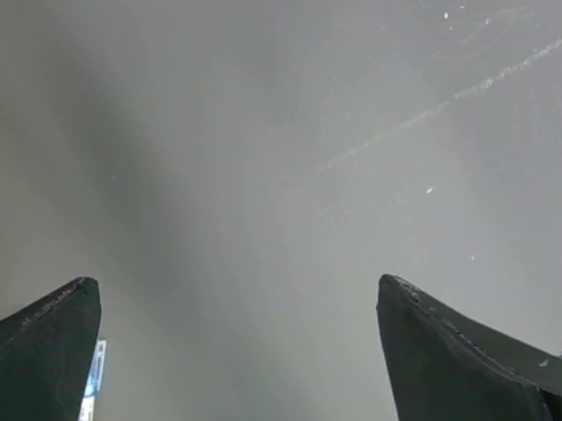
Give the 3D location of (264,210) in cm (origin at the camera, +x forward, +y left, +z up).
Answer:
(30.6, 1.0, 0.0)

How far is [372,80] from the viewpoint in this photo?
0.938 feet

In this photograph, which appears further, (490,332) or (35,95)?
(35,95)

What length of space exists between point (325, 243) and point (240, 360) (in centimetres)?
9.7

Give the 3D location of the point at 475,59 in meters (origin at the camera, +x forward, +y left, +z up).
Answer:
(0.286, -0.102, 0.079)

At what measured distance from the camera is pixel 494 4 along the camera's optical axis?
27.7 cm

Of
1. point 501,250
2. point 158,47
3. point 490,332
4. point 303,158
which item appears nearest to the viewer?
point 490,332

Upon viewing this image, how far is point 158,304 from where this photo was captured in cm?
32.1

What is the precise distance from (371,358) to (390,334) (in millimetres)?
217

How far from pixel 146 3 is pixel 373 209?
168 millimetres

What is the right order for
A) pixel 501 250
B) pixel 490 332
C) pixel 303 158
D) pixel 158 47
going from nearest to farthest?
pixel 490 332
pixel 158 47
pixel 303 158
pixel 501 250

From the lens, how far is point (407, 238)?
316 mm

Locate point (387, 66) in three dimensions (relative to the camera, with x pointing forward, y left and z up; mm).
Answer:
(284, -56, 76)

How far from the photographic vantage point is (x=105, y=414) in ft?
1.137

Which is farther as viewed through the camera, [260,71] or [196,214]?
[196,214]

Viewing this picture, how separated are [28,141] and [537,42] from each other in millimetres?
279

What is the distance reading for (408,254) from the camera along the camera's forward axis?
1.049 feet

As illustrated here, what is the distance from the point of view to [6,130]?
0.281 m

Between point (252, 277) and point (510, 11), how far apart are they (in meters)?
0.200

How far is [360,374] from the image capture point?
346mm

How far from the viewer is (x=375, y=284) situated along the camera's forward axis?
0.325 meters

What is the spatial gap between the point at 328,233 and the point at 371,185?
37 mm
